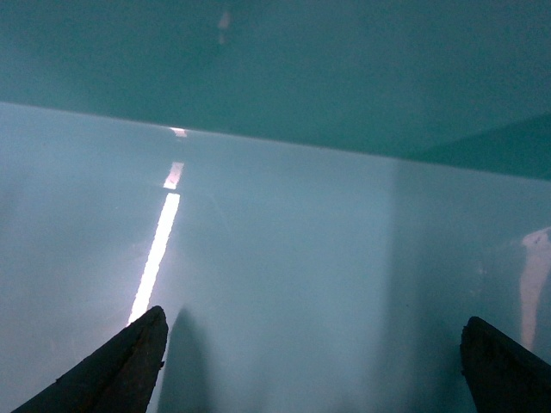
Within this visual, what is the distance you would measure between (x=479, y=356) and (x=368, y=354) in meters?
0.028

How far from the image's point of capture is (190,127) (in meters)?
0.117

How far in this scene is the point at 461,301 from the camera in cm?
9.9

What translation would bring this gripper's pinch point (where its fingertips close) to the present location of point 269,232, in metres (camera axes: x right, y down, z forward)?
(-0.012, -0.017, 0.006)

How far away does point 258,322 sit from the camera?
101 millimetres

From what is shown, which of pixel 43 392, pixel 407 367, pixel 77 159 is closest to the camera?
pixel 43 392

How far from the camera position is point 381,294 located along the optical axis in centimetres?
10.1

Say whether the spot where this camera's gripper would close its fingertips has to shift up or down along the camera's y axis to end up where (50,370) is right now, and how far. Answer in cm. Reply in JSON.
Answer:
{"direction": "down", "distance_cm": 2.3}

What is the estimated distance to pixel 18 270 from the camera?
0.359 ft

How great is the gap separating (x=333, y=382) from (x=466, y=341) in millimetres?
39

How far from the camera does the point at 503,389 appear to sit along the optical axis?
0.078m

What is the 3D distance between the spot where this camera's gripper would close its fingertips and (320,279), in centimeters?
0.5

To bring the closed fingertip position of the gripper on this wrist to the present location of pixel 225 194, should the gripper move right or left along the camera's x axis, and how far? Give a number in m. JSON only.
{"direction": "left", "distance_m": 0.027}

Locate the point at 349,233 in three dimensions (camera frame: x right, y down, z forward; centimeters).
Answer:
(2.1, 0.6, 10.6)

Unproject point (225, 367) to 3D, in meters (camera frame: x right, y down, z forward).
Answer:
(-0.016, 0.044, 0.098)

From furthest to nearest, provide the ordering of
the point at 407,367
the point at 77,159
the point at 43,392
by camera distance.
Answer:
1. the point at 77,159
2. the point at 407,367
3. the point at 43,392

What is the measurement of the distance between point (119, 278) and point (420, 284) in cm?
9.1

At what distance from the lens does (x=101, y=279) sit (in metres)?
0.107

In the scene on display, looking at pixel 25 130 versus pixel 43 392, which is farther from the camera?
pixel 25 130

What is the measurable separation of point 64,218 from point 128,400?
6.6 centimetres

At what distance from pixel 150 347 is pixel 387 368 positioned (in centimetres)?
6.4

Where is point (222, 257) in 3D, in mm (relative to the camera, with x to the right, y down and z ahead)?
(-18, 13, 106)

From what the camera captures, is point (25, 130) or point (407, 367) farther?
point (25, 130)

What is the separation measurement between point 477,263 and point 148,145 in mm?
111

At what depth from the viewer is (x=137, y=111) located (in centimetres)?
11.5

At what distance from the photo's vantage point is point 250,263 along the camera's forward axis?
0.345 ft

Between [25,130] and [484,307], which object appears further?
[25,130]
